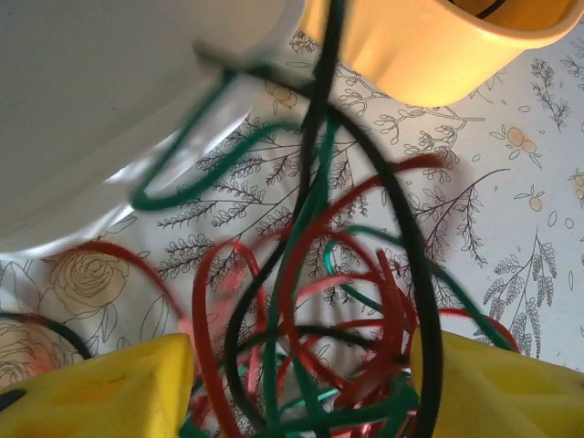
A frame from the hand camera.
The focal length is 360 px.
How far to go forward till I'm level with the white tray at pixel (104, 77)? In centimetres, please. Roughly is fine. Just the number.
10
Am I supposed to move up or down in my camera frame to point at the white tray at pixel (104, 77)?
up
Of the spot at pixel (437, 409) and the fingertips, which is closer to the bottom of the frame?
the spot at pixel (437, 409)
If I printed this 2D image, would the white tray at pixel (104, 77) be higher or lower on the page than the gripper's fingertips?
higher
